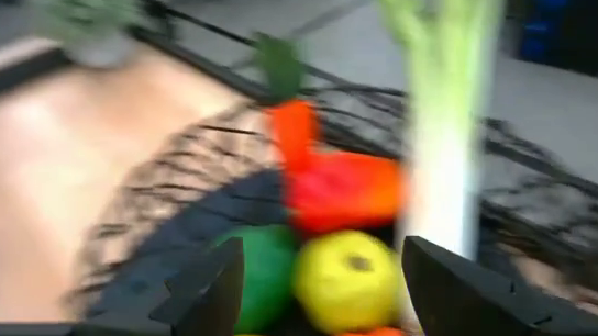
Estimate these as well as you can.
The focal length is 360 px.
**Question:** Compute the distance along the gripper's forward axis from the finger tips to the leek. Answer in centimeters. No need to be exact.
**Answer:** 17 centimeters.

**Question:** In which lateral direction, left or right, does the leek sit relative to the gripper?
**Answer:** Right.

